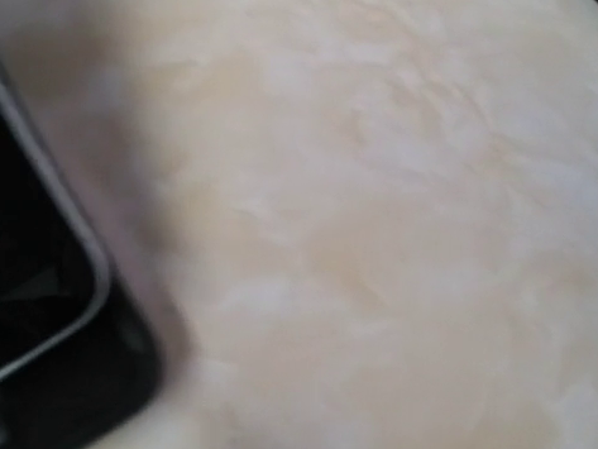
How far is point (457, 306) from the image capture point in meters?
0.16

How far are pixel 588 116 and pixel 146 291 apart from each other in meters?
0.14

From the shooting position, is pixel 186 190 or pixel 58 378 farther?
pixel 186 190

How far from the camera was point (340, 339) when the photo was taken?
15.8 centimetres

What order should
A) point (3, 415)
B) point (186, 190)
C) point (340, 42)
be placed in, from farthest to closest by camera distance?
point (340, 42)
point (186, 190)
point (3, 415)

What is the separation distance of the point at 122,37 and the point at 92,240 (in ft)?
0.22

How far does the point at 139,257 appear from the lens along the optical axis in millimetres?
163

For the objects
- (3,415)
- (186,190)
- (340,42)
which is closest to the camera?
(3,415)

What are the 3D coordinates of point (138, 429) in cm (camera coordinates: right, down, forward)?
(-3.8, 4.8, 14.7)

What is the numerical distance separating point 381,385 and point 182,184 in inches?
2.89

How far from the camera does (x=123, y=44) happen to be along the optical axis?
0.614 ft

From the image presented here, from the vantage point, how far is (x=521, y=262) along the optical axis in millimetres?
167

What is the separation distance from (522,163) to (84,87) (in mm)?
129

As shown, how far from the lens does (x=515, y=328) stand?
16.0 centimetres

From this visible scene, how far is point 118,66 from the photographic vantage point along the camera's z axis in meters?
0.18

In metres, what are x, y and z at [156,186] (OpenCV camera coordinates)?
(-0.038, -0.010, 0.170)

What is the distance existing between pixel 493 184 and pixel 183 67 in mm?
95

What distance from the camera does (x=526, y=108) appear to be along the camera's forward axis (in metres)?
0.19

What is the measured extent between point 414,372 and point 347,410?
0.062 feet

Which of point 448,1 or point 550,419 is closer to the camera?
point 550,419

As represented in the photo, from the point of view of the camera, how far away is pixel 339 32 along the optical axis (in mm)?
192

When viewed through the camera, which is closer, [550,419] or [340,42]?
[550,419]

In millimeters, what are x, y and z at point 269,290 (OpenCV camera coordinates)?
(-7, 16, 161)
